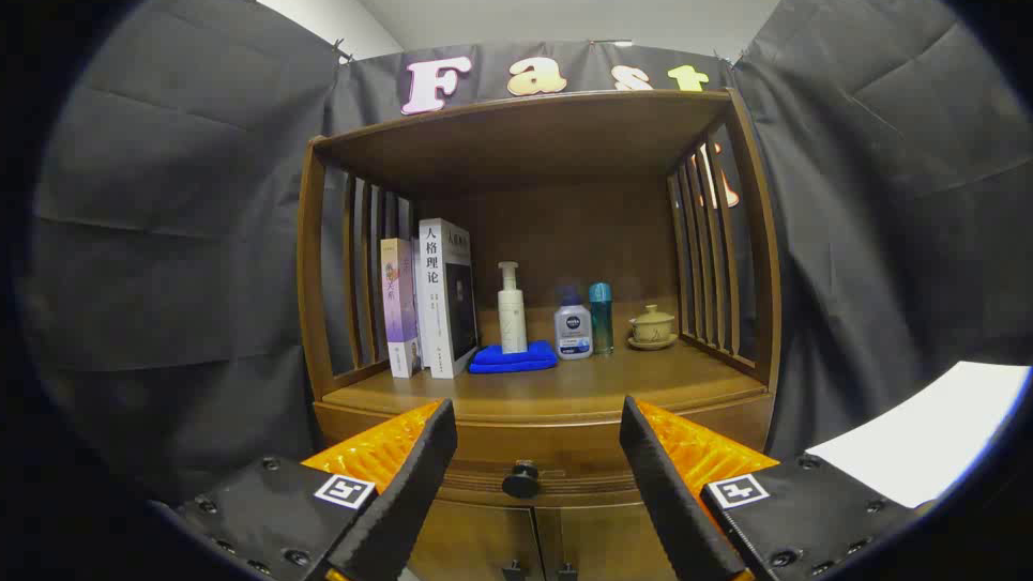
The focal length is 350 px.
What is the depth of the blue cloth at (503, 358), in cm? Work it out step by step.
Real span ≈ 12.9 cm
Edges: (471, 362), (553, 353)
Apparent span = √((553 − 471)² + (362 − 353)²) = 82 px
Depth = focal length × real span / apparent span = 350 × 12.9 / 82 = 55.1 cm
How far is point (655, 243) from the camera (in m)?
0.68
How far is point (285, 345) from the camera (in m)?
0.74
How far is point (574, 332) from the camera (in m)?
0.57
